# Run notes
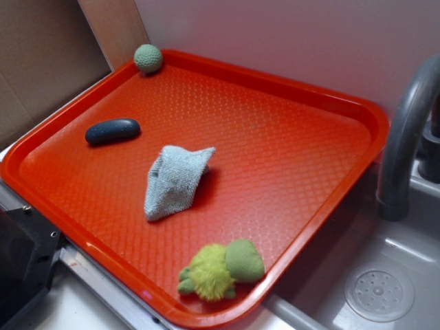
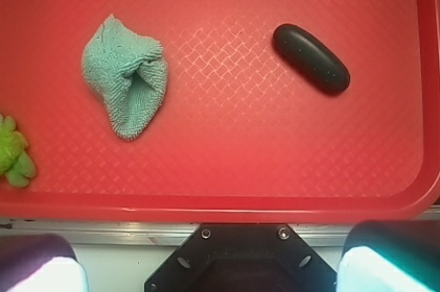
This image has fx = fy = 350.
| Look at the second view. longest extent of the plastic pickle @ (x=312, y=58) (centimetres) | 8 |
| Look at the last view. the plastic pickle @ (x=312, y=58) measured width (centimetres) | 3 |
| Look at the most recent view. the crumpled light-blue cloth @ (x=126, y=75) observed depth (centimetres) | 27 |
